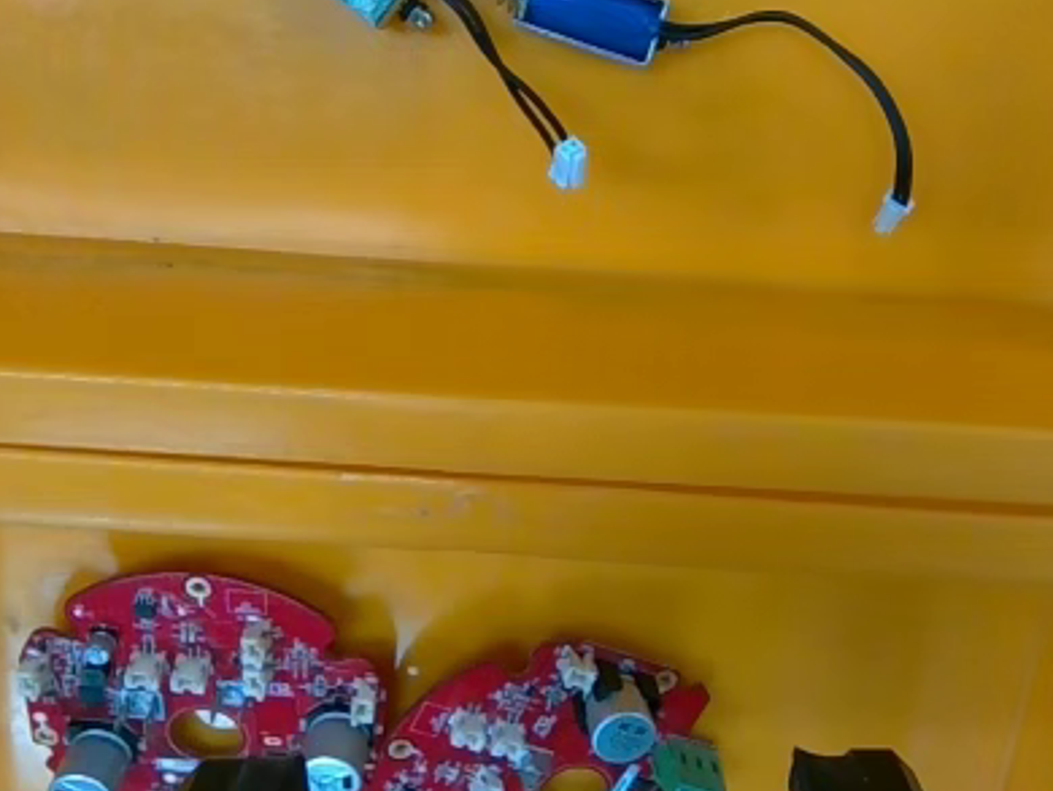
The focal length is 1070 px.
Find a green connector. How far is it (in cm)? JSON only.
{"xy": [684, 773], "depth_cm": 27.2}
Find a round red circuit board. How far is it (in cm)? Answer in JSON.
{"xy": [252, 670], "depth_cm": 25.9}
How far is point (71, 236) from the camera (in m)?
0.243
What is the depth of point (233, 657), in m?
0.259
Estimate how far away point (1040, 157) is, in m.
0.241
